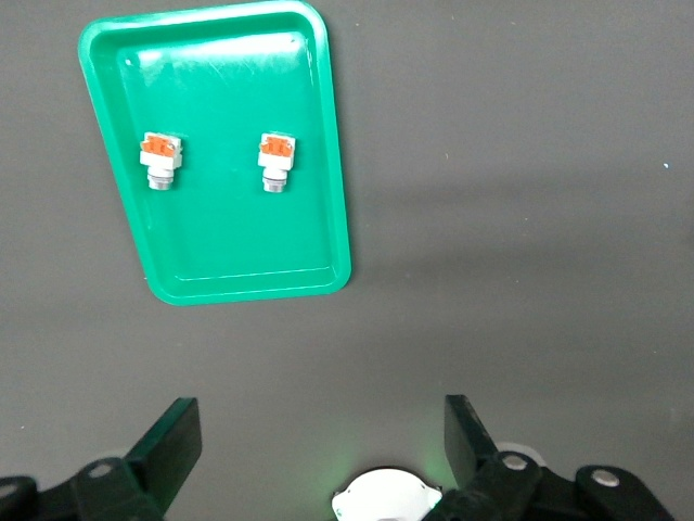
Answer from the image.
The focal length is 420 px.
Is the green tray at pixel <228, 239> less than 300 millimetres from the camera? Yes or no? Answer: no
What is the depth value of the spot at <422, 342>? Answer in a sentence. Answer: The camera is separated from the spot at <422, 342> by 601 millimetres.
distance from camera to the spot at <153, 486>? Answer in a sentence. Answer: By my estimate, the spot at <153, 486> is 116 millimetres from the camera.
Find the distance between the spot at <192, 198> and the camera. Answer in a sentence. Answer: The distance from the camera to the spot at <192, 198> is 526 millimetres.
